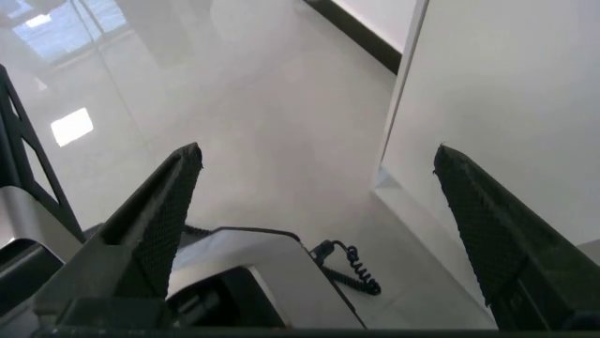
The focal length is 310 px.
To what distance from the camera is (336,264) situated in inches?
16.46

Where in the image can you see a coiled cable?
(362, 272)

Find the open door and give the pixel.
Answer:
(506, 140)

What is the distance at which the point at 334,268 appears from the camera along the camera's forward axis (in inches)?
16.60
